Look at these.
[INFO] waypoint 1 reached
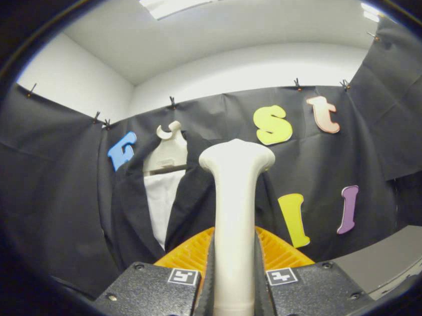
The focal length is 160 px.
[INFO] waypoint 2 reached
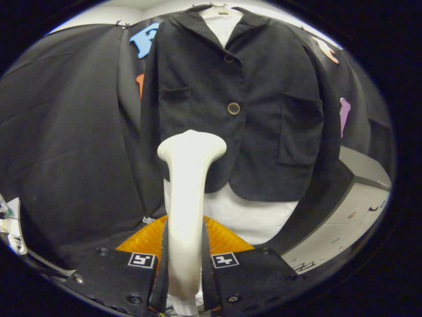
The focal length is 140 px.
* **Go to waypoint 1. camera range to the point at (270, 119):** 79.7 cm
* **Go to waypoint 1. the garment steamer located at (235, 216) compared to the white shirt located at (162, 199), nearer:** the garment steamer
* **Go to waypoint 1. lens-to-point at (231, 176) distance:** 14.4 cm
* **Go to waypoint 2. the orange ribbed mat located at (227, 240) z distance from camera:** 9.5 cm
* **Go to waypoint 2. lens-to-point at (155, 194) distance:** 115.3 cm
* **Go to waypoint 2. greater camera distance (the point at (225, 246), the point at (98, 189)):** the point at (98, 189)
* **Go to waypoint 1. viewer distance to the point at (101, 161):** 89.7 cm
